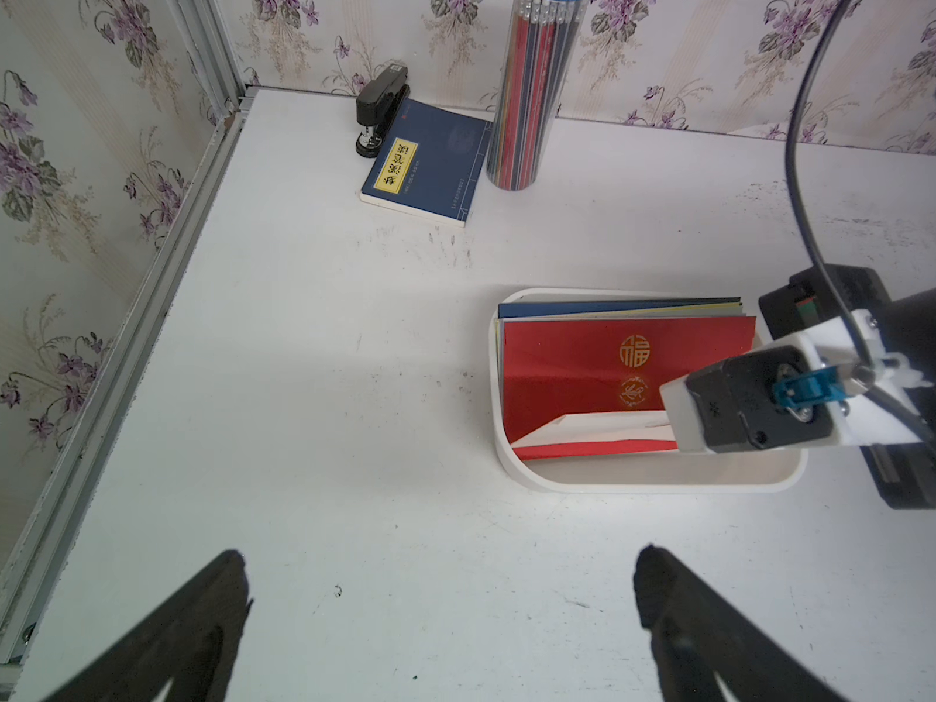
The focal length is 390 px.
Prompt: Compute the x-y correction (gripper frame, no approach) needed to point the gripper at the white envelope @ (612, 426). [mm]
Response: right by 119 millimetres / down by 91 millimetres

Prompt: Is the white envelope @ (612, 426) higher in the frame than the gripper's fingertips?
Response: yes

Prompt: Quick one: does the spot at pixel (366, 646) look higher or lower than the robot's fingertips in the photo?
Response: lower

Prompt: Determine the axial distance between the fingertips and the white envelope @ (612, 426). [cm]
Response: 17.0 centimetres

